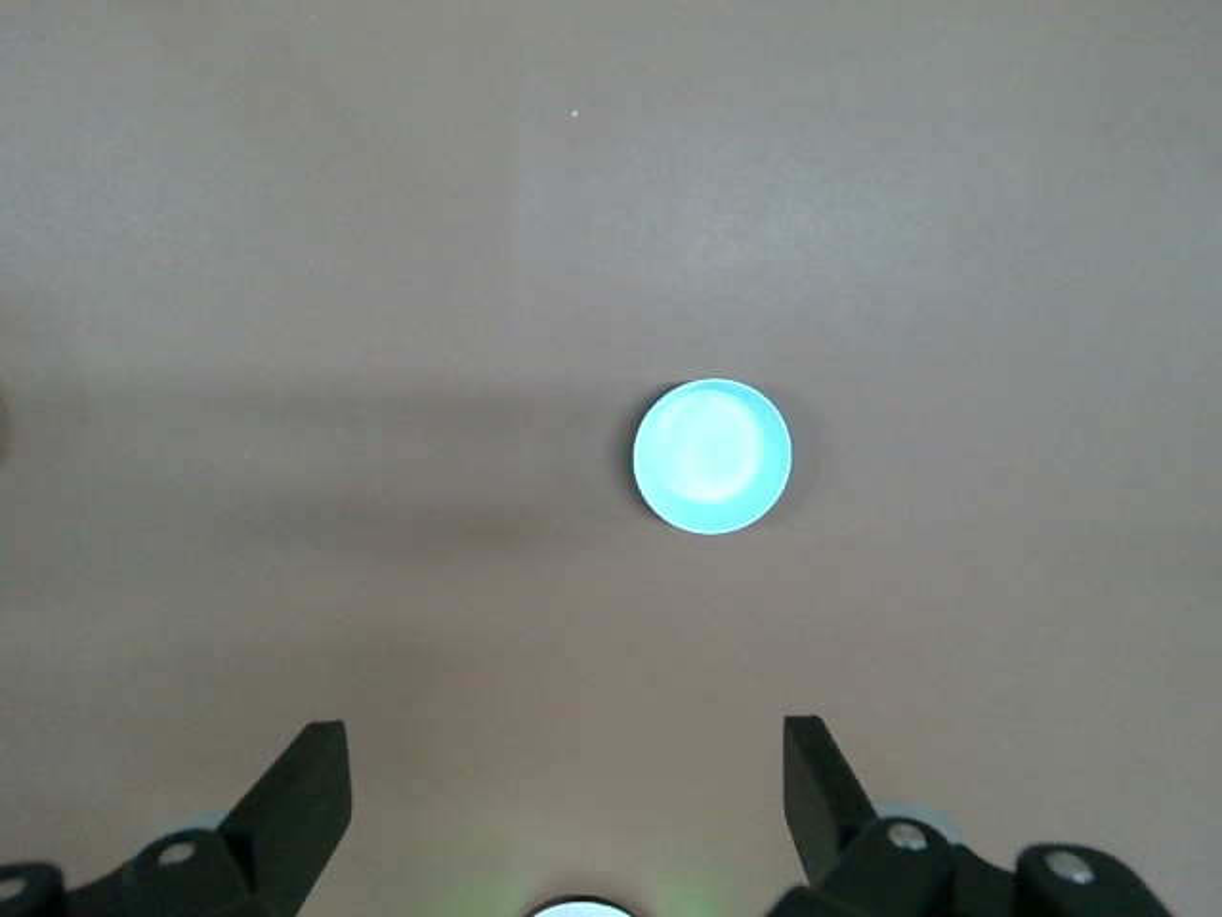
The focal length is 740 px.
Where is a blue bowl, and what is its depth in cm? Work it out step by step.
Position in the image: (711, 457)
Opposite edges: (632, 456), (791, 456)
Size in the image = 791 - 632 = 159 px
Actual size ≈ 12.2 cm
Depth = focal length · actual size / size in the image = 740 · 12.2 / 159 = 56.8 cm
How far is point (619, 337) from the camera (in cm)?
57.7
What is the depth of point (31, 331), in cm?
58.1
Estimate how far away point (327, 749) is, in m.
0.139
